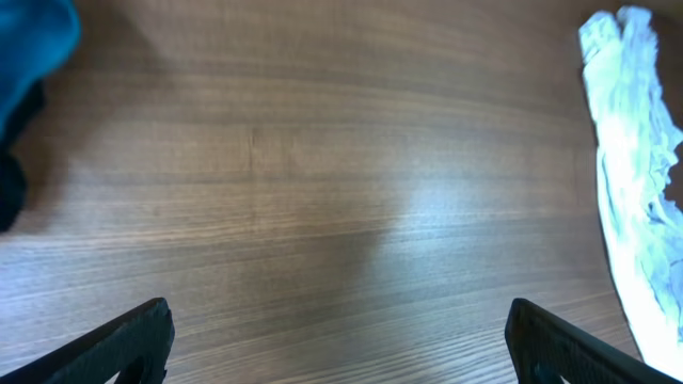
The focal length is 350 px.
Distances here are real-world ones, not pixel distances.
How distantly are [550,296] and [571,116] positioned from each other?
27.2cm

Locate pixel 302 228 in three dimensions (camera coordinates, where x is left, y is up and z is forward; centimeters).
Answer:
(3.6, -3.3, 31.9)

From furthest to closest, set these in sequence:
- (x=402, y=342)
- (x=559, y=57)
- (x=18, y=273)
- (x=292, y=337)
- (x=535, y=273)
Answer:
(x=559, y=57) → (x=535, y=273) → (x=402, y=342) → (x=292, y=337) → (x=18, y=273)

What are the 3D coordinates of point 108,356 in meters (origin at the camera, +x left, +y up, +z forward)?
(0.048, -0.033, 0.070)

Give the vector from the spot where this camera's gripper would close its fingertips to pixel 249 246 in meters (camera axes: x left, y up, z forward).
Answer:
(0.078, -0.012, 0.201)

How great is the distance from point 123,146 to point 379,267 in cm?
24.8

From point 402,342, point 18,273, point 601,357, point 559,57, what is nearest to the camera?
point 601,357

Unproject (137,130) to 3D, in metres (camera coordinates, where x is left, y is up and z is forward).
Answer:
(0.161, 0.049, 0.271)

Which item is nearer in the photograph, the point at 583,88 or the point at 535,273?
the point at 535,273

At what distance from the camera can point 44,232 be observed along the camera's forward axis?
0.24m

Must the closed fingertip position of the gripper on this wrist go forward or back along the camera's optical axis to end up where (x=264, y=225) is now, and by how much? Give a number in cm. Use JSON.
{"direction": "forward", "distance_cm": 20.9}

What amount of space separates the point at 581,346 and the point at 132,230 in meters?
0.28

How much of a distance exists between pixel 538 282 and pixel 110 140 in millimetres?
494

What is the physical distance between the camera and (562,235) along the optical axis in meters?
0.48

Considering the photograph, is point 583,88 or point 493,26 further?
point 583,88

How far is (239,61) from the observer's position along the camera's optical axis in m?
0.31

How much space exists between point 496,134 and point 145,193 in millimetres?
402

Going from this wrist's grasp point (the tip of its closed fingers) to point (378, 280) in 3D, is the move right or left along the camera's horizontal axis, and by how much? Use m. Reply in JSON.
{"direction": "right", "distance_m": 0.037}

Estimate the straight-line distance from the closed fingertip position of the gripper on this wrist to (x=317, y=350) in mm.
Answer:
243

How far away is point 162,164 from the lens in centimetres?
27.6

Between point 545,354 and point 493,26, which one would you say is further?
point 493,26

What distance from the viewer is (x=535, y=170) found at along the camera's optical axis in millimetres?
471

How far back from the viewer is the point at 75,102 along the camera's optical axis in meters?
0.26

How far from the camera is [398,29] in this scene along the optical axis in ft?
1.30

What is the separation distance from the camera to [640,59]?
60.4 cm

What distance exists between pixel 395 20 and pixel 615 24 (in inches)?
16.87

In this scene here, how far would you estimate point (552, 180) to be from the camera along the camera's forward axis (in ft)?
1.59
